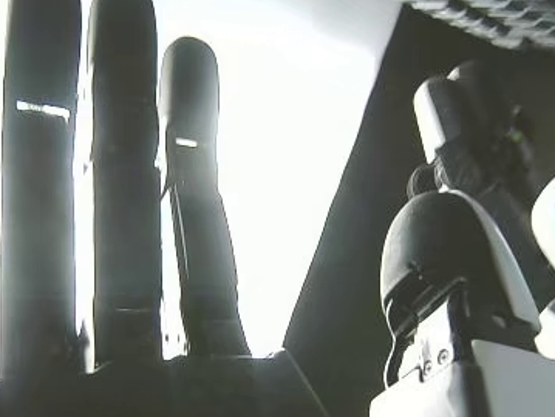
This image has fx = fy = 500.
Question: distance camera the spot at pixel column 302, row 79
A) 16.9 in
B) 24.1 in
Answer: A)

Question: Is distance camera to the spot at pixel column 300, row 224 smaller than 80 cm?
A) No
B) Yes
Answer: B)

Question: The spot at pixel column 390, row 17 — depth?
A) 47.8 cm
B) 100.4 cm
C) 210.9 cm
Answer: A)

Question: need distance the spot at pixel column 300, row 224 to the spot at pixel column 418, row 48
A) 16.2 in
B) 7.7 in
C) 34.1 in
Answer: B)

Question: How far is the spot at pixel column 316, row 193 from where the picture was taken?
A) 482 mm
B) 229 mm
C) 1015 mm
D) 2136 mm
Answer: A)

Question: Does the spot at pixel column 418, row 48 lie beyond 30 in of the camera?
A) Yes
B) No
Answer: B)

